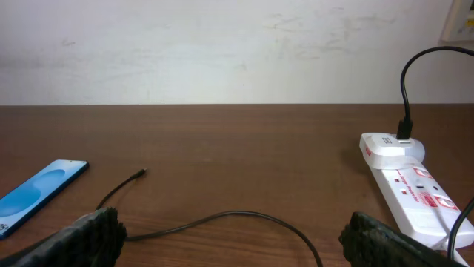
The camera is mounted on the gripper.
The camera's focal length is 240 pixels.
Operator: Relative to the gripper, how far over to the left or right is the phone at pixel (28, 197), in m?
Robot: About 0.315 m left, I think.
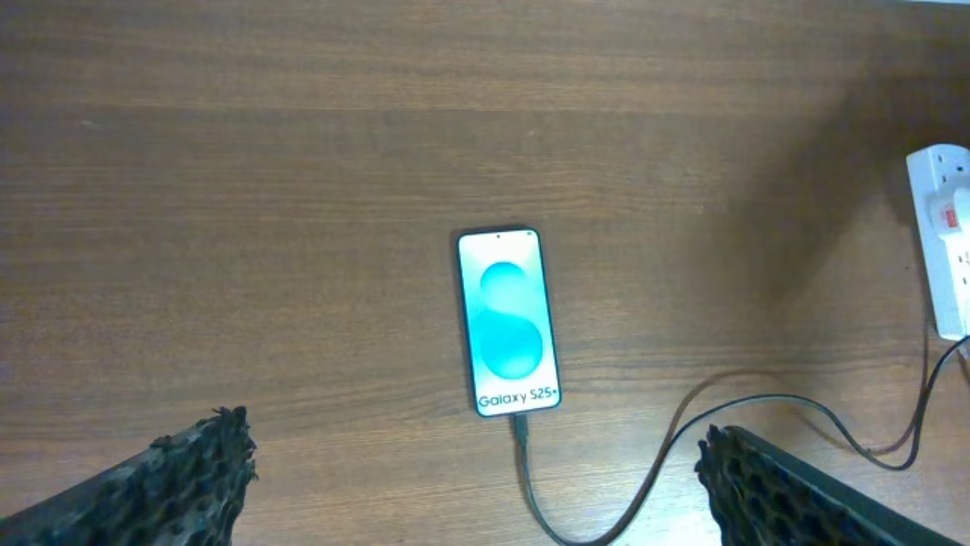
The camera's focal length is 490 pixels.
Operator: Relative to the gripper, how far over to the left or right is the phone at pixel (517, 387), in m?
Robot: About 0.028 m right, I think.
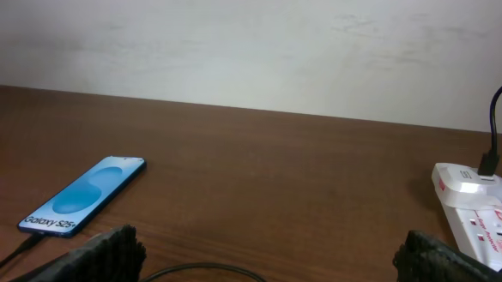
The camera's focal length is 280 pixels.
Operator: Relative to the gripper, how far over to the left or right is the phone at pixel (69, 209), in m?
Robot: About 0.256 m left, I think.
